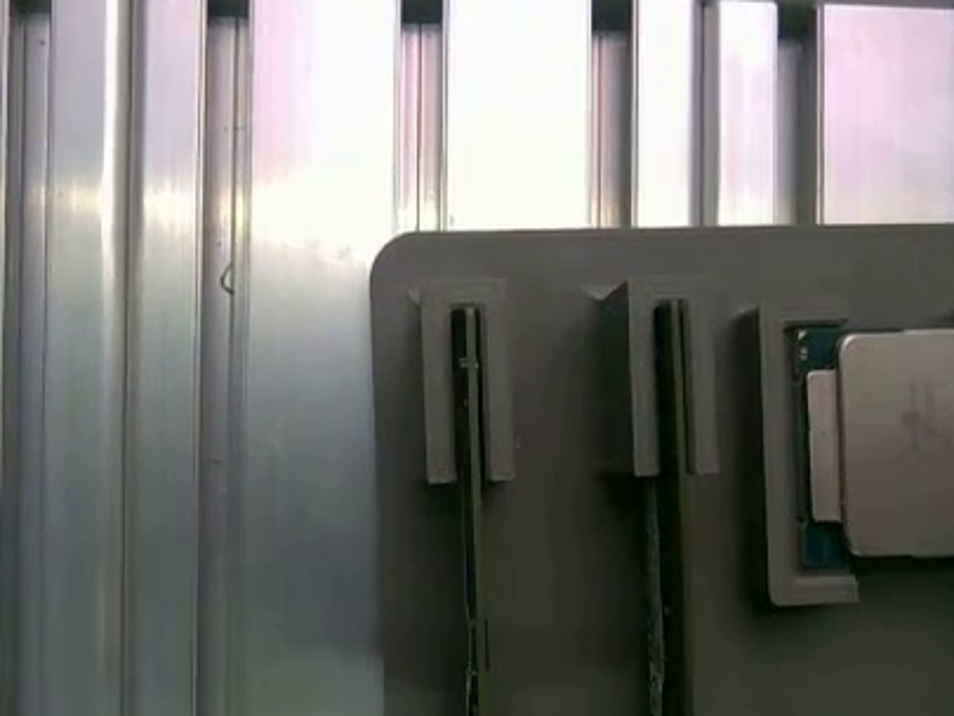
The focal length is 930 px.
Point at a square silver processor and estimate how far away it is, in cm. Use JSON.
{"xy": [936, 401], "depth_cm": 17.3}
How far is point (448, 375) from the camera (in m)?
0.165
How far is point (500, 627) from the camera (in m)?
0.181
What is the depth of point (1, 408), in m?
0.187
